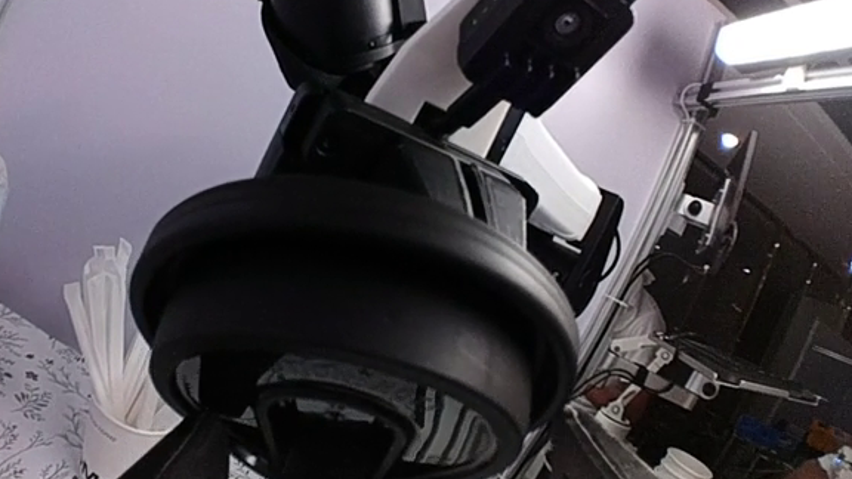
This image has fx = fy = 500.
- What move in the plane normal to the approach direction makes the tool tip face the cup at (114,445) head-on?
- Needs 0.233 metres left and 0.263 metres down to point at the cup at (114,445).
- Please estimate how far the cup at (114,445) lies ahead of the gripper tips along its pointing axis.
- 0.154 metres from the fingertips.
